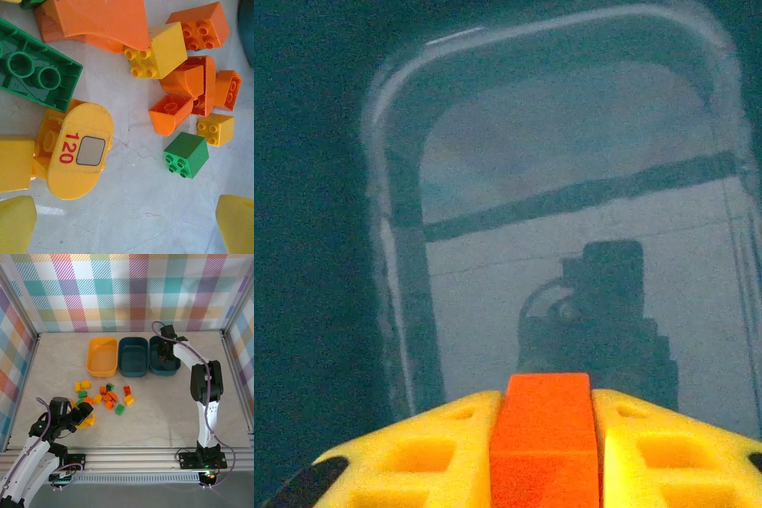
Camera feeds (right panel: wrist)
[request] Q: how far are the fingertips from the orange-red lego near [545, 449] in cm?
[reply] 2.2cm, roughly.
